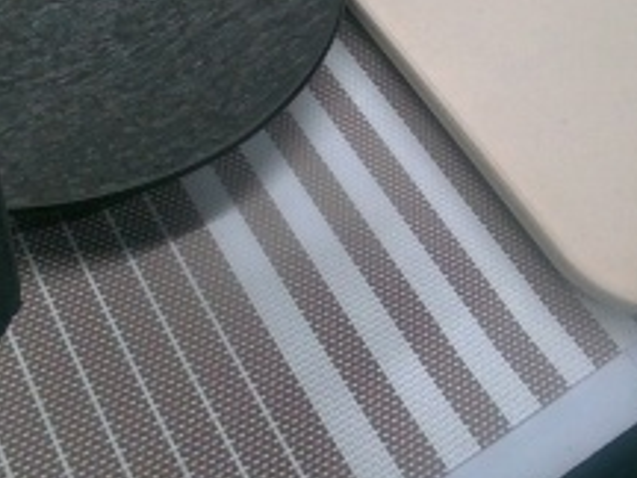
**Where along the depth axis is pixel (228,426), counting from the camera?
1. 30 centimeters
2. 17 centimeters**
2.

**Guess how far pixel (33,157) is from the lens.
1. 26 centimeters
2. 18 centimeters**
2.

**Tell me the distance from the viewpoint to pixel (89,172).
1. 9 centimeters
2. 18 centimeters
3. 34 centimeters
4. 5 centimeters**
2.

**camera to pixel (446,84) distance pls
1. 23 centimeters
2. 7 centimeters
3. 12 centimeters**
1.

